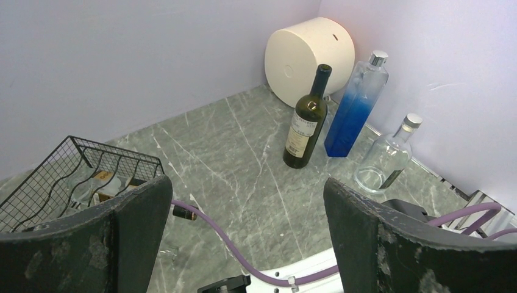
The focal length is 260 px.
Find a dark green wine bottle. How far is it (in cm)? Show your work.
Pixel: (309, 115)
Edges: (294, 112), (324, 120)
Apparent size = √((324 - 294)² + (120 - 112)²) = 31 px
Actual size ≈ 6.9 cm
Distance from the camera = focal length · actual size / apparent size = 260 · 6.9 / 31 = 57.9 cm
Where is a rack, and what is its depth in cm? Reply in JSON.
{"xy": [40, 201], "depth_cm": 58.7}
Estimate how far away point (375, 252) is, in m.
0.089
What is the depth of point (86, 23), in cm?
53.3
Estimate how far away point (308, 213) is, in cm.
63.6
